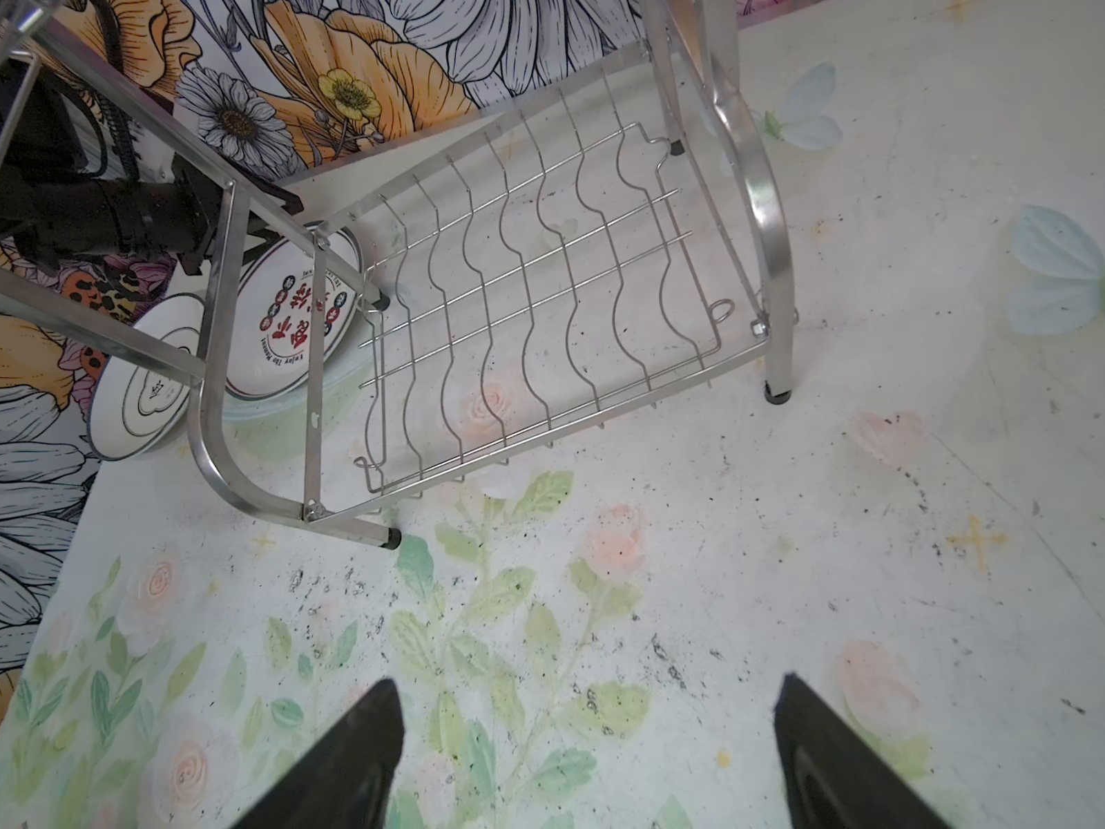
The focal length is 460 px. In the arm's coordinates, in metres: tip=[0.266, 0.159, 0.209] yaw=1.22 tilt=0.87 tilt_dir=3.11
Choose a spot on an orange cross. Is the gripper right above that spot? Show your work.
Orange cross: at (975, 537)
Going straight down, the gripper lands at: (710, 644)
Error right in the image ≈ 0.142 m
Error up in the image ≈ 0.052 m
Image right, in the arm's axes = (cos(yaw), sin(yaw)) = (cos(1.22), sin(1.22)) = (0.344, 0.939)
Image up, in the arm's axes = (-sin(yaw), cos(yaw)) = (-0.939, 0.344)
Move = error right · image right + error up · image up = 0.142 · (0.344, 0.939) + 0.052 · (-0.939, 0.344) = (0.000, 0.151) m
Goal = tip + move = (0.266, 0.159) + (0.000, 0.151) = (0.266, 0.310) m
Distance to move = √(0.000² + 0.151²) = 0.151 m
Lined up (within 0.02 m)? 0.151 ≥ 0.02, so no
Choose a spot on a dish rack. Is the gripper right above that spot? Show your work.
Dish rack: at (556, 266)
Going straight down, the gripper lands at: (710, 644)
Error right in the image ≈ -0.104 m
Error up in the image ≈ 0.272 m
Image right, in the arm's axes = (cos(yaw), sin(yaw)) = (cos(1.22), sin(1.22)) = (0.344, 0.939)
Image up, in the arm's axes = (-sin(yaw), cos(yaw)) = (-0.939, 0.344)
Move = error right · image right + error up · image up = -0.104 · (0.344, 0.939) + 0.272 · (-0.939, 0.344) = (-0.291, -0.004) m
Goal = tip + move = (0.266, 0.159) + (-0.291, -0.004) = (-0.025, 0.155) m
Distance to move = √((-0.291)² + (-0.004)²) = 0.291 m
Lined up (within 0.02 m)? 0.291 ≥ 0.02, so no
